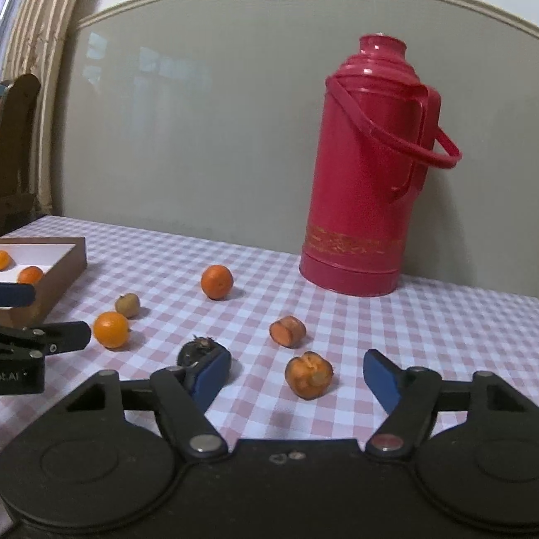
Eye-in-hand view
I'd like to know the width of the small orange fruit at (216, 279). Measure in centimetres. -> ~3.6 cm
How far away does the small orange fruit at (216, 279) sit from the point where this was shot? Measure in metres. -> ~0.335 m
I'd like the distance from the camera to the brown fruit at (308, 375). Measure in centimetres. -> ~21.6 cm
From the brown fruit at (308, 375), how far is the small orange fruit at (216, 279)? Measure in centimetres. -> ~17.0 cm
